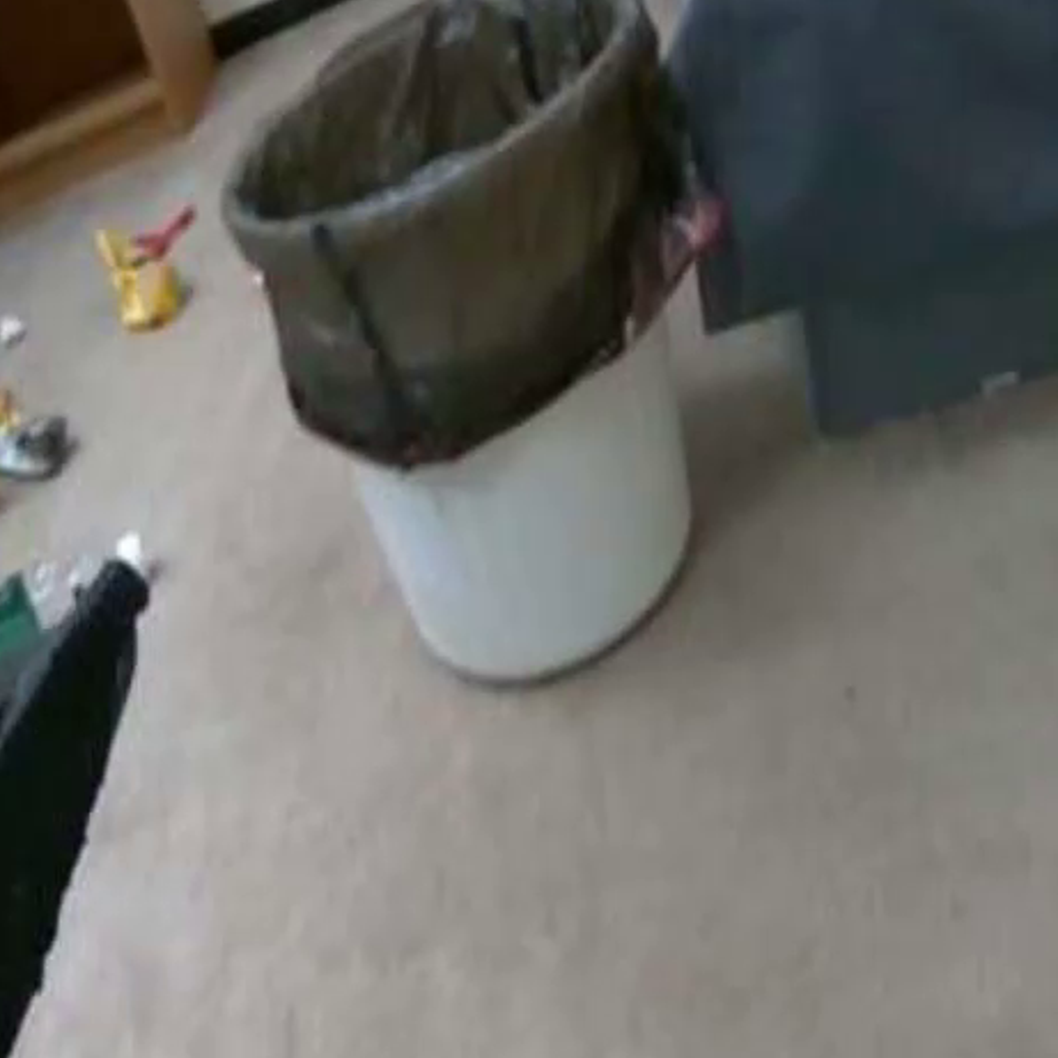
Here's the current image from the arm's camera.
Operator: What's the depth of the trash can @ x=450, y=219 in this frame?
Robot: approx. 538 millimeters
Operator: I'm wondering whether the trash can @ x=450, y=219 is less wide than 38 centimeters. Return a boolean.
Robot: true
